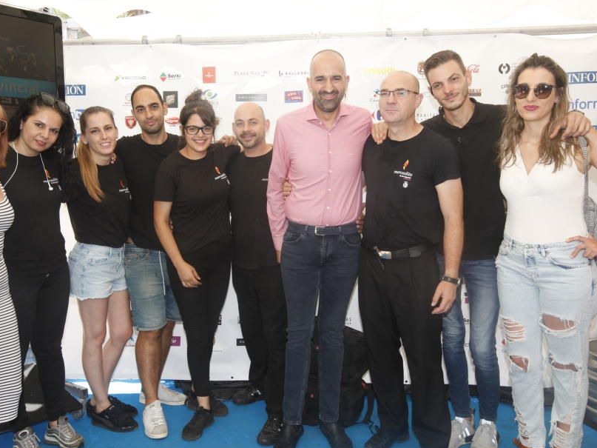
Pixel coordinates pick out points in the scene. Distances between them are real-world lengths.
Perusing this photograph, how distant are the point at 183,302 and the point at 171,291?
12.9 inches

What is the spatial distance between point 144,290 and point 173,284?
0.82 ft

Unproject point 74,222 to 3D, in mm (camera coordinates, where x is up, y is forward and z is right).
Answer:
(8, 2652, -1240)

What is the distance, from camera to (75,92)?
3.51 meters

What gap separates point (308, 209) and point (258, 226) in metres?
0.40

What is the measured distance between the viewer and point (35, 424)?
298cm

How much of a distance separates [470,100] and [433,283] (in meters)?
0.96

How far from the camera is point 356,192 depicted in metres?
2.45

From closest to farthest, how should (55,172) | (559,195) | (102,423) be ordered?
(559,195) < (55,172) < (102,423)

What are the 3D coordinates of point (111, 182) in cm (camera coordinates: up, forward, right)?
(23, 265, -103)

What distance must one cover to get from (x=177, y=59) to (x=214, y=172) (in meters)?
1.24

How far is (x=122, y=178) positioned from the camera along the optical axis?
2714 mm

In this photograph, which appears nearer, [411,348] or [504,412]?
[411,348]

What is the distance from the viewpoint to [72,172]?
98.9 inches

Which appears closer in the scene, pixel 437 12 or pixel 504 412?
pixel 504 412

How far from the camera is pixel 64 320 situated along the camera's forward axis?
2.58 metres

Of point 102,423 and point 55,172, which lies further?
point 102,423

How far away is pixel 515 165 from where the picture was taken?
219 centimetres

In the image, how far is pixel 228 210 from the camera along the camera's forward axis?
2.79 meters

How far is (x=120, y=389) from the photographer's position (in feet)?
11.5

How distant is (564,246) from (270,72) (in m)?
2.23

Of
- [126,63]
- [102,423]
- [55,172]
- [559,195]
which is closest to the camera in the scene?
[559,195]

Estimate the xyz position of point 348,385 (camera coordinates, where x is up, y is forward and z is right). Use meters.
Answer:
(-0.96, 2.92, 0.29)
